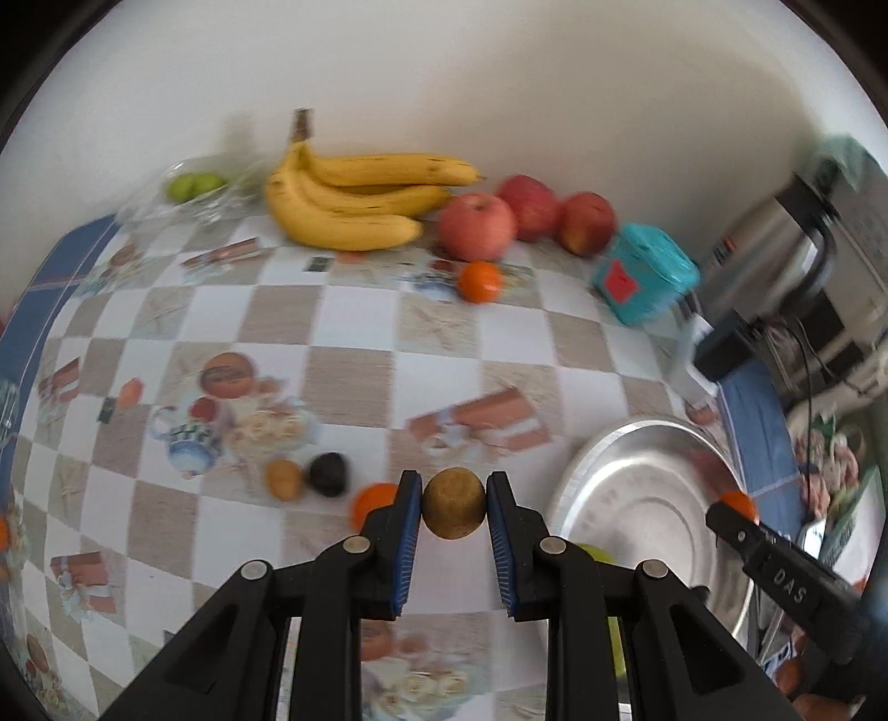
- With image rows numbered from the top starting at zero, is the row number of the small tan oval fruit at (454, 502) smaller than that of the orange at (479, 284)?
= no
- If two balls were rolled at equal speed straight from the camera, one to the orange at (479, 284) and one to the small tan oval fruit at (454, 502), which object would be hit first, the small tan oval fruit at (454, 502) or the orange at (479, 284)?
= the small tan oval fruit
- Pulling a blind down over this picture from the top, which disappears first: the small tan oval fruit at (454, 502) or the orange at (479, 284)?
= the orange
